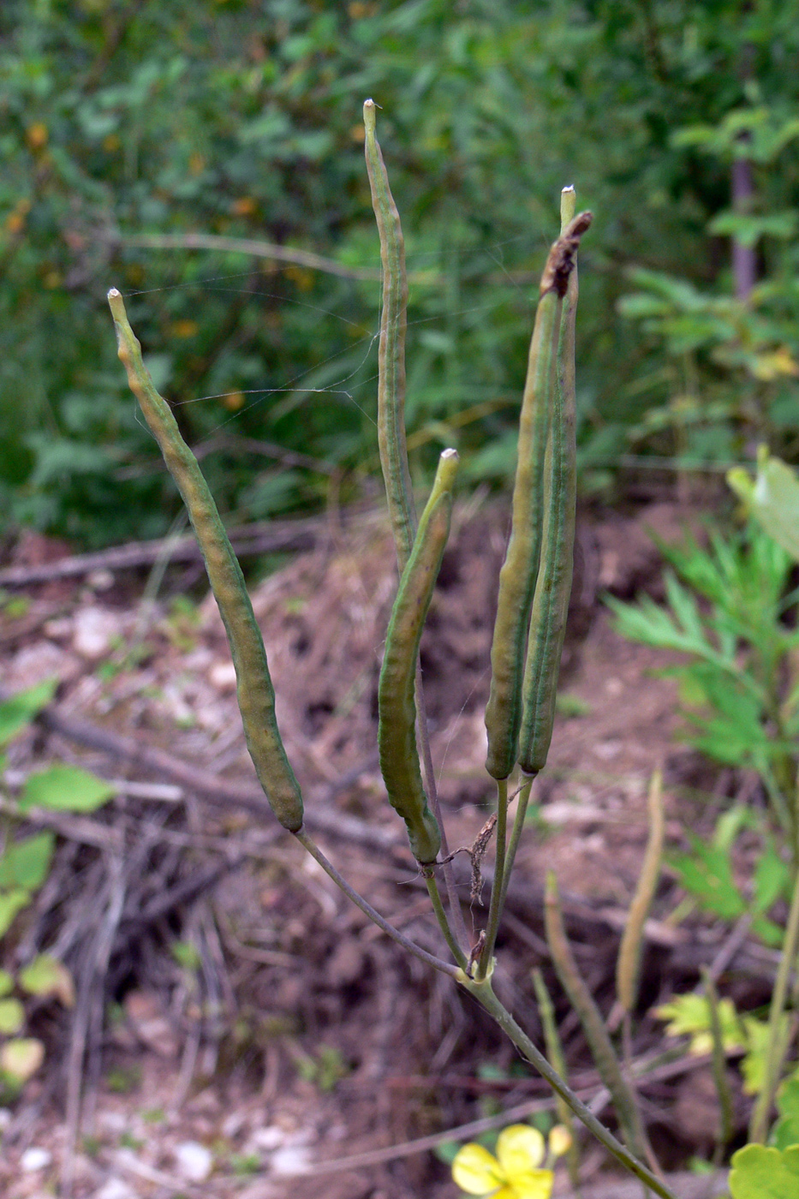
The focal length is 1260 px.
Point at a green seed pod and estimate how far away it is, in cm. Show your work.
Position in the image: (552, 518)
Endpoints: (533, 772), (581, 216)
Size in pixels = sqrt((581 - 533)^2 + (772 - 216)^2) = 558 px
Physical size: about 7.0 cm
Distance from the camera = focal length * physical size / size in pixels = 1260 * 7.0 / 558 = 15.8 cm
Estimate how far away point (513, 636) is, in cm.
14.4
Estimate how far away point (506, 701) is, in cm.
14.7
